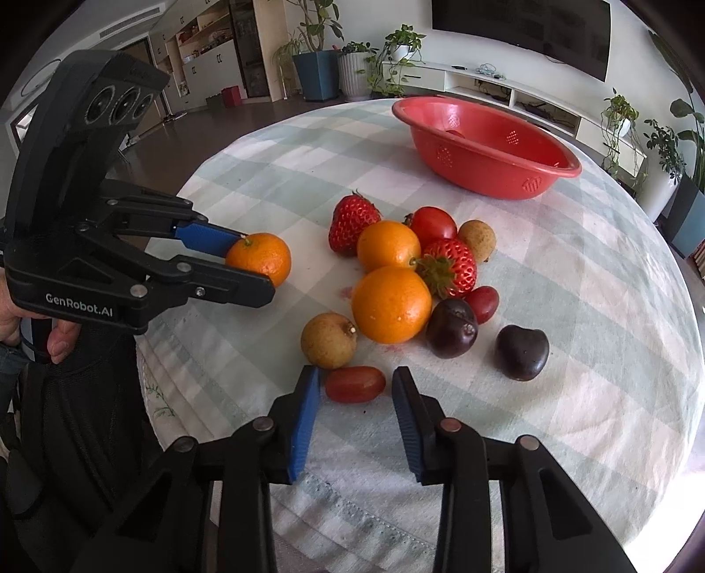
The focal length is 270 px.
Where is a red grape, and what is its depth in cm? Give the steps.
Pixel: (355, 384)
Endpoints: (324, 387), (386, 383)
Size in pixels = sqrt((386 - 324)^2 + (387 - 383)^2) = 62 px
True size ≈ 2.7 cm
Depth = focal length * true size / size in pixels = 270 * 2.7 / 62 = 11.8 cm
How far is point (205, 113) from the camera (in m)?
2.658
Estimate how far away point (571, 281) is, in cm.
15.3
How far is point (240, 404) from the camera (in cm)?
11.9
